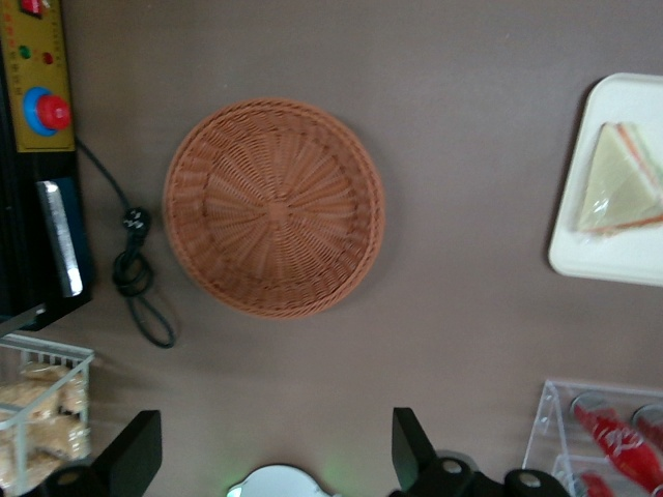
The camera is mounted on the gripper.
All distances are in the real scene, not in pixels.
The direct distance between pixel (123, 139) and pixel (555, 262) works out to 64 cm.
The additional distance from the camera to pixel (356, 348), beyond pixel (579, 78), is 12 cm.
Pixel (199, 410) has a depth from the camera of 68 cm.
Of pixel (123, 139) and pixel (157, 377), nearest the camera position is pixel (123, 139).
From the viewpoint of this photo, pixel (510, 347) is 61 cm away.
